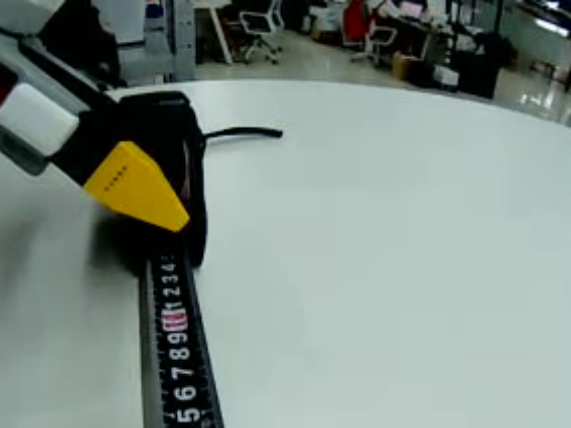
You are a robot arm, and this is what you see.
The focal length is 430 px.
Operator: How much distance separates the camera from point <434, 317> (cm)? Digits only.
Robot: 21.9
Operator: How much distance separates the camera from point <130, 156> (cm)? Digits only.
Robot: 17.9
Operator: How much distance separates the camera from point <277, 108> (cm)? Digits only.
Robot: 50.6
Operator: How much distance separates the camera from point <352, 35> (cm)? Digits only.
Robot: 491.4
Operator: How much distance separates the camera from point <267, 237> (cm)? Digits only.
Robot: 26.5
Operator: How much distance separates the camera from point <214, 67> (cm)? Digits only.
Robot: 403.0
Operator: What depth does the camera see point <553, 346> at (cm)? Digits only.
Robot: 21.4
